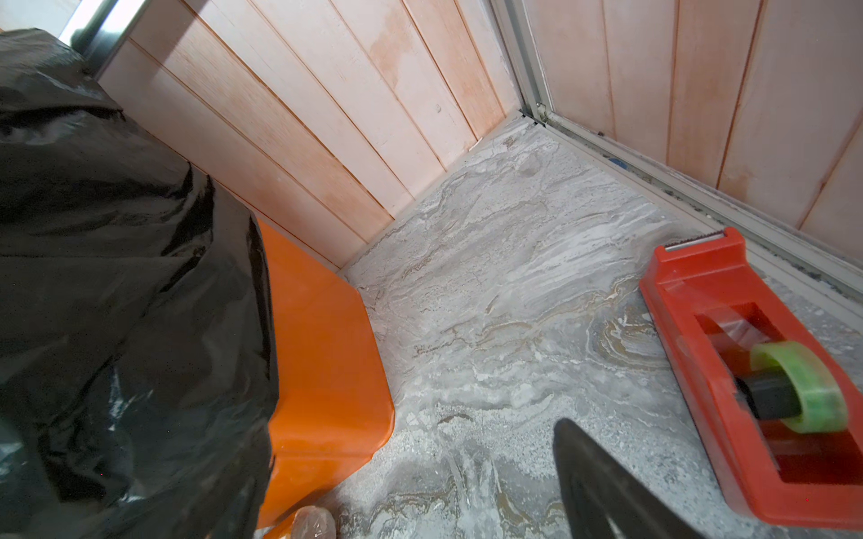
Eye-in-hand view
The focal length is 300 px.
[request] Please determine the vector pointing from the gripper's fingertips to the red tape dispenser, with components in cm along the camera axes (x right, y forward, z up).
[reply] (19.7, 10.7, 3.5)
